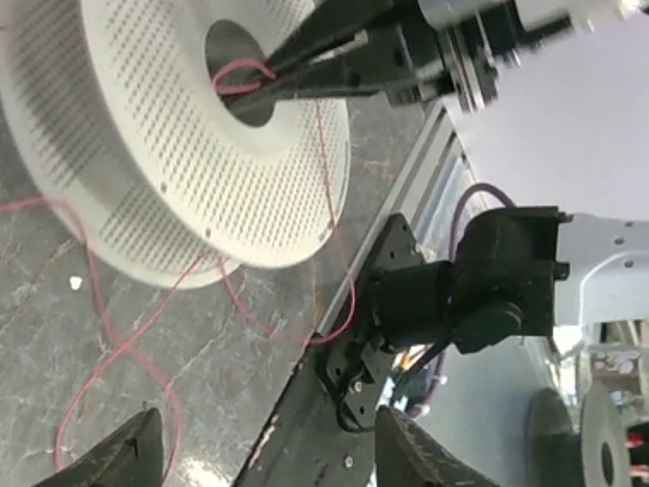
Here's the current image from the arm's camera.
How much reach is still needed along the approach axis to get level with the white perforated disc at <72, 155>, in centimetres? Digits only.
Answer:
20.0
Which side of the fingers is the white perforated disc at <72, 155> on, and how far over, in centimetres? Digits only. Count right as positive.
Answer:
-9.6
